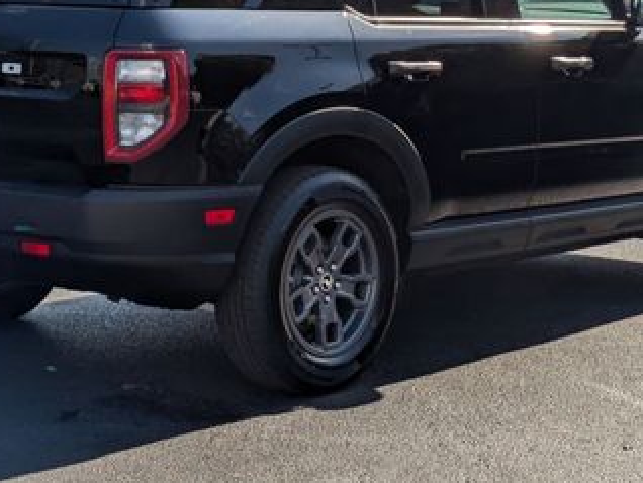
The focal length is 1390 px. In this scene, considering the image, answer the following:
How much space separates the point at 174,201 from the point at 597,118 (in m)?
2.28

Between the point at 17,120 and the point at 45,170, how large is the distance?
210 millimetres

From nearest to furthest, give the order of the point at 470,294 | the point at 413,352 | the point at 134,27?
1. the point at 134,27
2. the point at 413,352
3. the point at 470,294

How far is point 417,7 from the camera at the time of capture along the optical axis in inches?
219

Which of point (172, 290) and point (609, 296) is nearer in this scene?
point (172, 290)

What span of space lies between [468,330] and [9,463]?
2.39 m

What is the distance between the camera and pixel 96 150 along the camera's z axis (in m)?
4.71

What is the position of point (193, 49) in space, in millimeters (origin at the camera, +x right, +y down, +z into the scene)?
(-435, -650, 4681)

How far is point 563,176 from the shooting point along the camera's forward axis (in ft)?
19.8

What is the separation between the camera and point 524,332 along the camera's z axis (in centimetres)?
618

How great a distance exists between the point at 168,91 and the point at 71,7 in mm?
525

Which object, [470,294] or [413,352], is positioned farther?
[470,294]

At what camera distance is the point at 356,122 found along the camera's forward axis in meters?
5.17

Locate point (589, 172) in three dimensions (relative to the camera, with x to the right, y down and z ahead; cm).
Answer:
(119, -31, 616)

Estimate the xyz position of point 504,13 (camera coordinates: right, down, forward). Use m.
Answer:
(0.78, -0.97, 5.84)

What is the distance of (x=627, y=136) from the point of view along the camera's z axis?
6.31 metres

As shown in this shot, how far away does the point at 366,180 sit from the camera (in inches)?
215

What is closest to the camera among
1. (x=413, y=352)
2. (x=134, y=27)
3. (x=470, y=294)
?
(x=134, y=27)

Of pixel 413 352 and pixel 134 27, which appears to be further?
pixel 413 352

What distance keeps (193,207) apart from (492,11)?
1776mm

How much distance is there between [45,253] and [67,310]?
1797 millimetres

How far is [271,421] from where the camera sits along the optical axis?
499 cm

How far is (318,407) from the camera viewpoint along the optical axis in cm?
516
